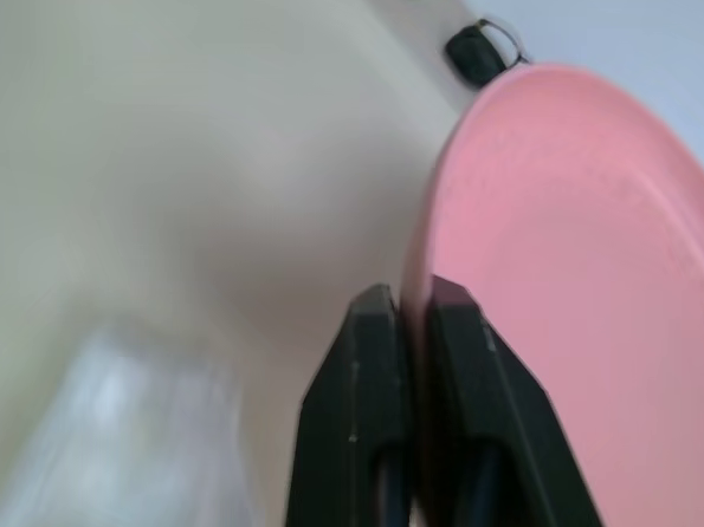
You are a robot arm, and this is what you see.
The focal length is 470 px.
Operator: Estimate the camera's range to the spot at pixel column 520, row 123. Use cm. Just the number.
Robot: 14.8
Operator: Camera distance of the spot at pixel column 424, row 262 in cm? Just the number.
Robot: 8.1
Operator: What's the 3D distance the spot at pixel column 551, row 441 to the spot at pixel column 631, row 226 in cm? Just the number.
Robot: 16.4
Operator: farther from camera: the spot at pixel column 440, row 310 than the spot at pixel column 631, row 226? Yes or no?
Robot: No.
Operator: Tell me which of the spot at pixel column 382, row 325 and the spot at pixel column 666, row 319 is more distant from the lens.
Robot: spot at pixel column 666, row 319
